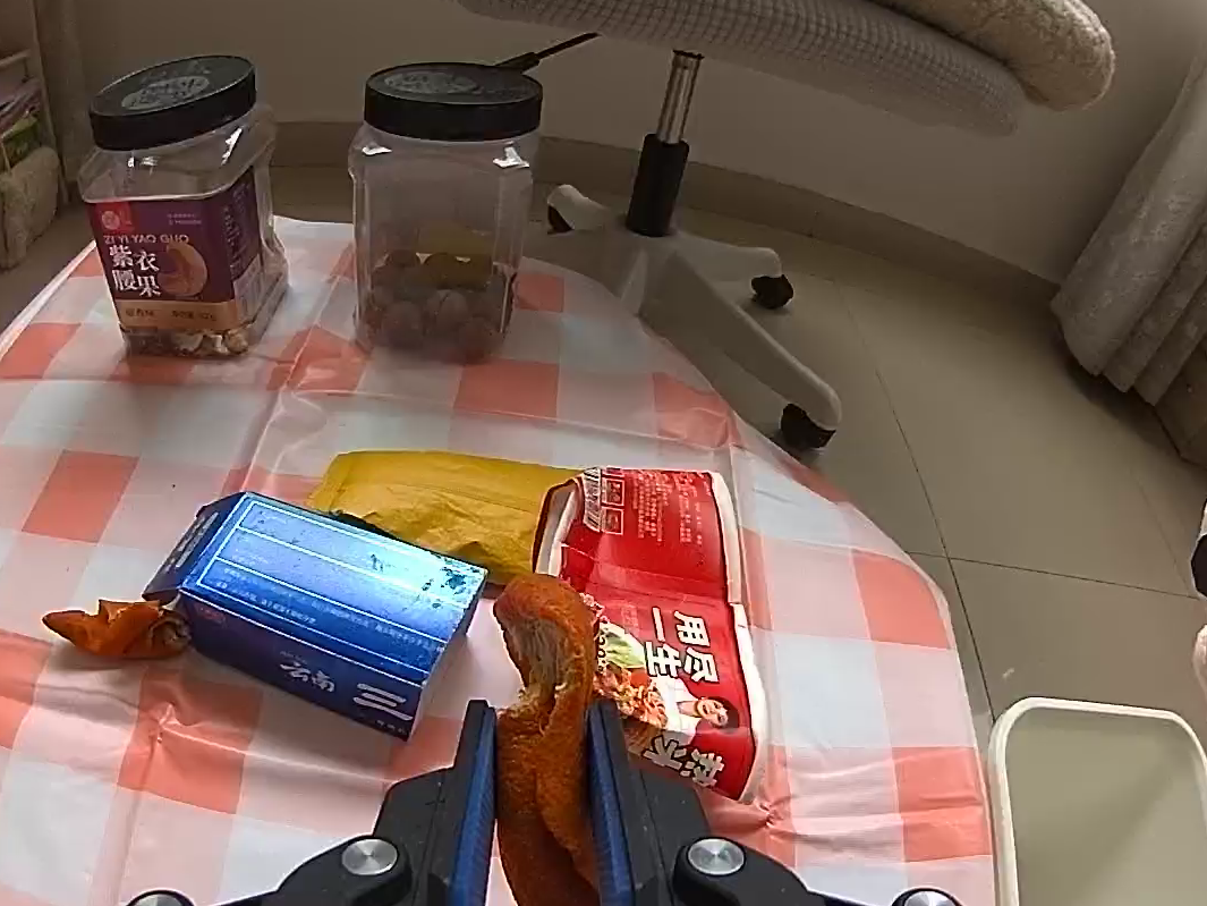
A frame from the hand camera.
**Would the orange peel need a longer hook than the red snack wrapper at (672, 620) to pull it in to the camera?**
no

**A vertical partition drawn in the image halfway between the yellow wrapper at (444, 493) and the red snack wrapper at (672, 620) splits the picture in two. Which part holds the red snack wrapper at (672, 620): left or right?**
right

**To drag a selection box from the center of the yellow wrapper at (444, 493) to the center of the orange peel in top-origin pixel coordinates, would the y displacement be positive or negative?**
positive

